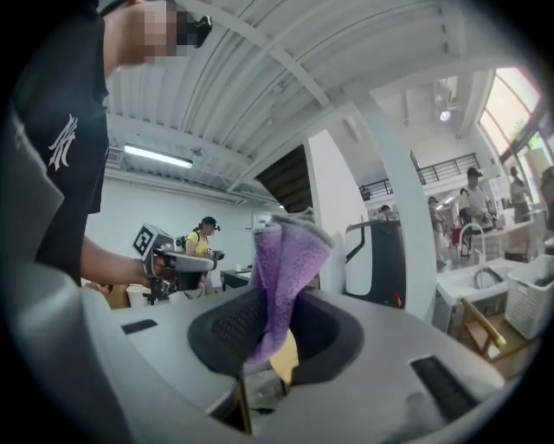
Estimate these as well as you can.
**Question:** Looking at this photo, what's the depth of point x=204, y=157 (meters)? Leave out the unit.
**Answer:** 2.308

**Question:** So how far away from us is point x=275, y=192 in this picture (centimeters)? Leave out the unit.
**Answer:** 314.4

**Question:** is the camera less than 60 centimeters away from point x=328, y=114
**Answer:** No

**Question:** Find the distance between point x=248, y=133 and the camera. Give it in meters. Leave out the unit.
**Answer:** 1.879

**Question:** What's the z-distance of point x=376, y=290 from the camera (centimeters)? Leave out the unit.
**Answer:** 105.3

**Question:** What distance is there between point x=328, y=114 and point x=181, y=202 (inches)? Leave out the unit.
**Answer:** 145.5

